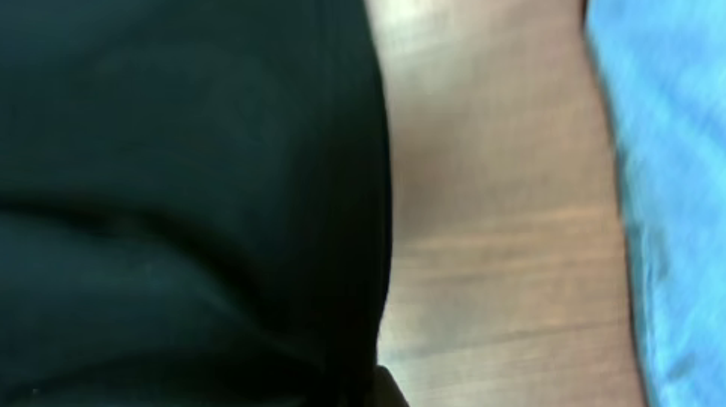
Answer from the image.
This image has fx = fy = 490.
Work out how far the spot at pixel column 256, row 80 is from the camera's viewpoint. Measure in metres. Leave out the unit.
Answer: 0.263
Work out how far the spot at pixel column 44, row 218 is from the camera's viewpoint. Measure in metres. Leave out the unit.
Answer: 0.276
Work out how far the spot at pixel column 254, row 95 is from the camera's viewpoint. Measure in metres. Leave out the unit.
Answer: 0.264
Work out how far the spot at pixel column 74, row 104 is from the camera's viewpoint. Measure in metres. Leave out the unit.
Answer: 0.267
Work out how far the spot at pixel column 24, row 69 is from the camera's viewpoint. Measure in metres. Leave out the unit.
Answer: 0.263
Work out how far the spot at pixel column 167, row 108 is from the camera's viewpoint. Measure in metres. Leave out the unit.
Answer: 0.266
